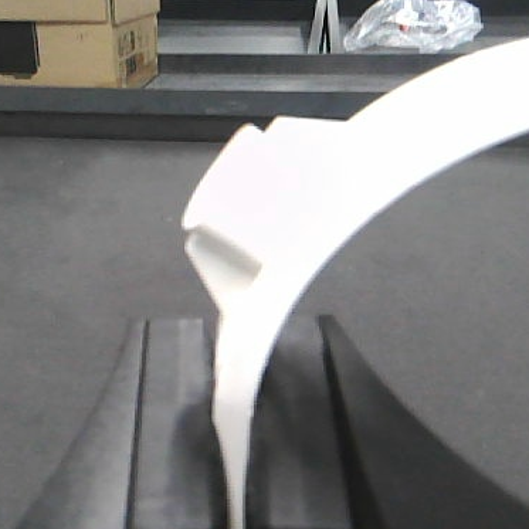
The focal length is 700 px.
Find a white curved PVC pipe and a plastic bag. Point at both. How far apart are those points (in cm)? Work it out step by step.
White curved PVC pipe: at (290, 190), depth ≈ 10.3 cm
Plastic bag: at (403, 20), depth ≈ 159.1 cm
Gap in the image plane ≈ 52.8 cm
Depth gap = 159.1 - 10.3 = 148.8 cm
Straight-line distance = sqrt(gap in the image plane^2 + depth gap^2) = sqrt(52.8^2 + 148.8^2) = 157.9 cm
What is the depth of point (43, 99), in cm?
97.4
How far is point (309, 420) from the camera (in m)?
0.090
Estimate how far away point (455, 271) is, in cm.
69.7
